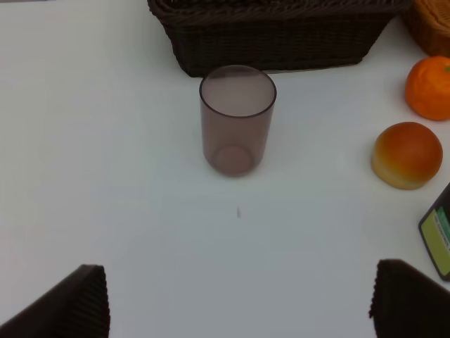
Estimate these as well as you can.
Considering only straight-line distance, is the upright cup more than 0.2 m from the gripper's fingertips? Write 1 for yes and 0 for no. 1
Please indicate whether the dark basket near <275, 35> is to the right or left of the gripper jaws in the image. Right
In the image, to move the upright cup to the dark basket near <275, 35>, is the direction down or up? Up
